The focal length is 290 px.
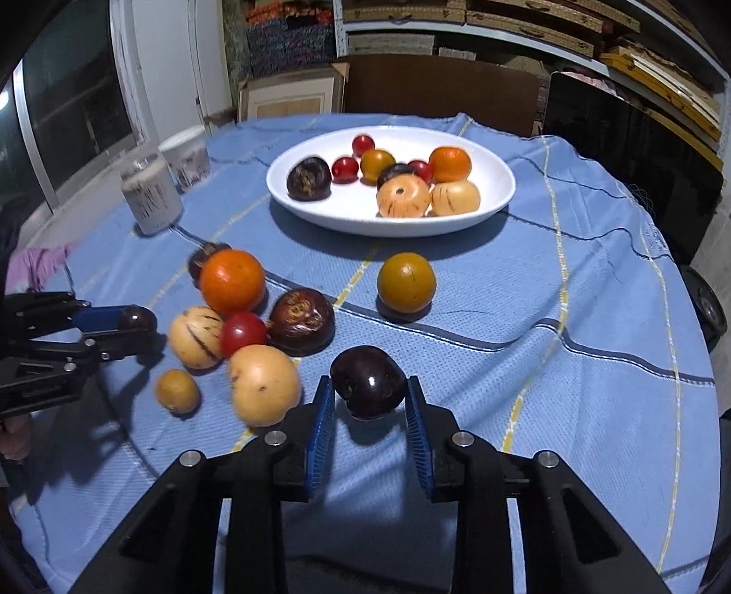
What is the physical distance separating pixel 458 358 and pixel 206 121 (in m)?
1.676

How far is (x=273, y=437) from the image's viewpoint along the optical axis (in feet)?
0.244

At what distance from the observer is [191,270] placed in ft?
0.664

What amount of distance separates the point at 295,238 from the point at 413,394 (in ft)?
0.609

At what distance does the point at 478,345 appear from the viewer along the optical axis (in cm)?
16.7

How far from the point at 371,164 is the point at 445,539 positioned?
1.006 feet

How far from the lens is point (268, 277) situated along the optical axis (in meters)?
0.214

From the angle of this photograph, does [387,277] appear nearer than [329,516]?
No

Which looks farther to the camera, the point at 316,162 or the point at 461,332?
the point at 316,162

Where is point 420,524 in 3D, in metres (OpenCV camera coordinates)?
(0.025, 0.106, 0.102)

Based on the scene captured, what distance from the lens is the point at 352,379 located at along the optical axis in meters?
0.108

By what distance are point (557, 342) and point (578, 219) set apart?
21.2 centimetres

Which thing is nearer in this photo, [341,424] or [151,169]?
[341,424]

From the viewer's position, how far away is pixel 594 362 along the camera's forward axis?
0.147 m

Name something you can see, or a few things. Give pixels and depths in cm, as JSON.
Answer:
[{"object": "can", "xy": [150, 197], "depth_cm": 24.7}]

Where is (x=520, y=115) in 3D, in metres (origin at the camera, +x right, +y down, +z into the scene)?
(0.627, -0.756, 0.880)

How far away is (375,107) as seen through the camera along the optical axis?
1101 mm

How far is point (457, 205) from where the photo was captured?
0.211 meters
